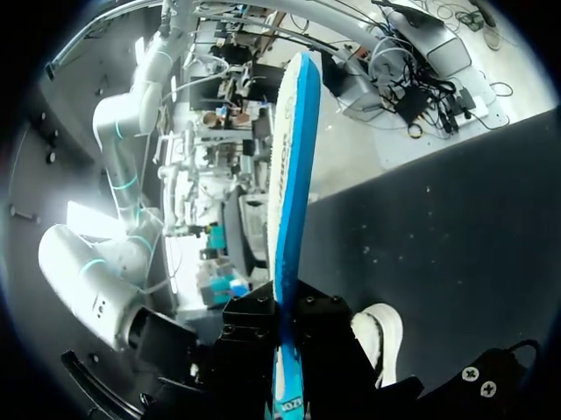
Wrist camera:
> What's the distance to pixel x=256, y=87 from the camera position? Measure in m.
1.62
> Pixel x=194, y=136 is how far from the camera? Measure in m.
1.59
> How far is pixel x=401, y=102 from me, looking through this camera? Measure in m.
0.67
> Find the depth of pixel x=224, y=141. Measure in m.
2.00
